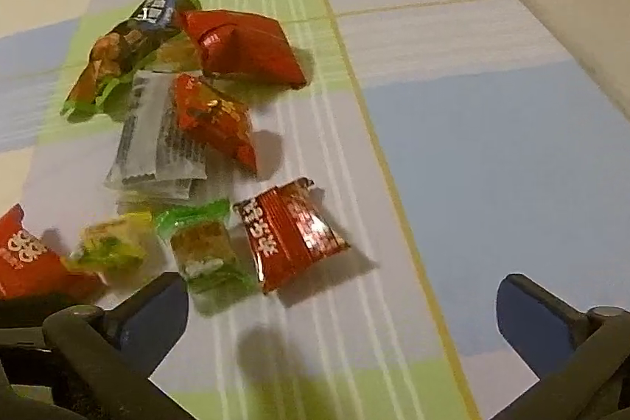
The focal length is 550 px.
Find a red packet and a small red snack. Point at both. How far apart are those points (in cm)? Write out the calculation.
Red packet: at (234, 43), depth ≈ 25.4 cm
Small red snack: at (288, 232), depth ≈ 19.3 cm
Difference in the image plane ≈ 8.5 cm
Depth difference = 25.4 − 19.3 = 6.1 cm
Straight-line distance = √(difference in the image plane² + depth difference²) = √(8.5² + 6.1²) = 10.5 cm
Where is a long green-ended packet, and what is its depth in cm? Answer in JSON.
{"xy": [116, 56], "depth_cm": 28.4}
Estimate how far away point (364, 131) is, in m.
0.249
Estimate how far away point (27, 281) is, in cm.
17.8
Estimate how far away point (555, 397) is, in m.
0.066
